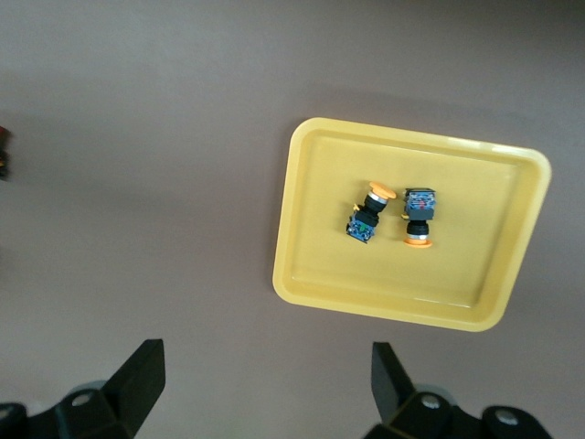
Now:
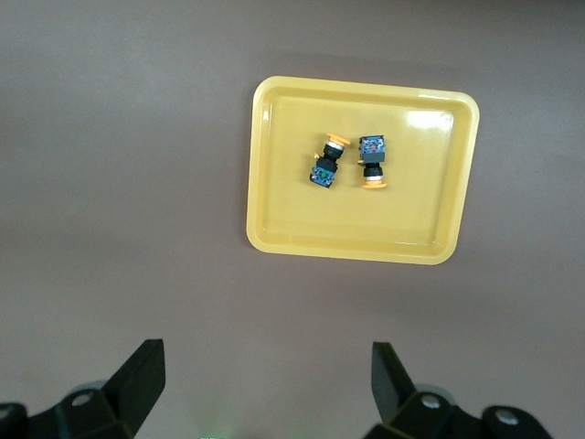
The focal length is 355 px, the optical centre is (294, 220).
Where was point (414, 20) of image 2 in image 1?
[485, 60]
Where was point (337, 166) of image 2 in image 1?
[378, 220]
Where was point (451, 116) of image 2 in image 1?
[515, 172]
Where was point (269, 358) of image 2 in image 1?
[286, 405]
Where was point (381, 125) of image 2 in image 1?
[432, 176]
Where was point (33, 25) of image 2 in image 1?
[57, 43]
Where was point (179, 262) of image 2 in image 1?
[199, 301]
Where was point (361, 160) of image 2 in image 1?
[406, 215]
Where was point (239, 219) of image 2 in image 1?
[266, 264]
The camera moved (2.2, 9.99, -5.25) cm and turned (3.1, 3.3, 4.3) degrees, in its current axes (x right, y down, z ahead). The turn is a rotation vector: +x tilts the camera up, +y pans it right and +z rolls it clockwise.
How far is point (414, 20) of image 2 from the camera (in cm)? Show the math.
In image 1: (485, 60)
Lens distortion: small
Corrected for the turn = (485, 60) rotated by (-3.1, -3.3, -4.3) degrees = (444, 74)
Disparity in y = 74 − 20 = 54 px
Pixels from centre = 74 − 220 = -146 px
Depth = (focal length × move down − pixels from centre × move ahead) ÷ disparity = (355 × 9.99 − (-146) × (-5.25)) ÷ 54 = (3546.45 − 766.5) ÷ 54 = 2779.95 ÷ 54 = 51.5 cm
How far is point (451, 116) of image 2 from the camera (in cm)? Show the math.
In image 1: (515, 172)
Lens distortion: small
Corrected for the turn = (515, 172) rotated by (-3.1, -3.3, -4.3) degrees = (483, 178)
Disparity in y = 178 − 116 = 62 px
Pixels from centre = 178 − 220 = -42 px
Depth = (focal length × move down − pixels from centre × move ahead) ÷ disparity = (355 × 9.99 − (-42) × (-5.25)) ÷ 62 = (3546.45 − 220.5) ÷ 62 = 3325.95 ÷ 62 = 53.6 cm
